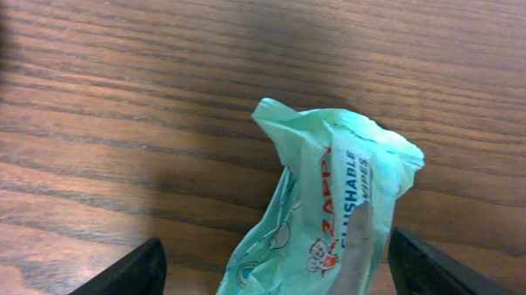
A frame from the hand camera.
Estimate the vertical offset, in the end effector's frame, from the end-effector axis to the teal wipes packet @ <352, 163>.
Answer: 3.0 centimeters up
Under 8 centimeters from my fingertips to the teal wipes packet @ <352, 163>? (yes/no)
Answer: yes
